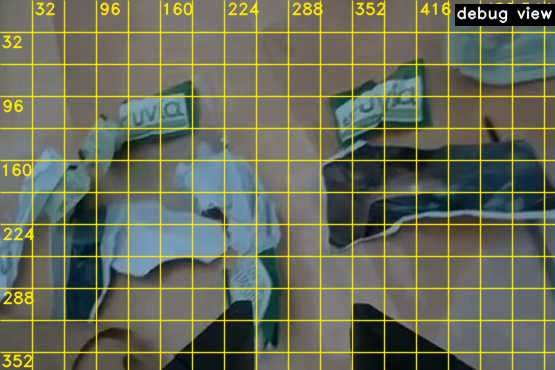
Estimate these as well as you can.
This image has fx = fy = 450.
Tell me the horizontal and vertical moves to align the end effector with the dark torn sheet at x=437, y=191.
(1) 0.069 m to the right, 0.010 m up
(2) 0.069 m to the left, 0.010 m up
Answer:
1
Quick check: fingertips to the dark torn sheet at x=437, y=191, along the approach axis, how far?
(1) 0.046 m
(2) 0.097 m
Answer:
2
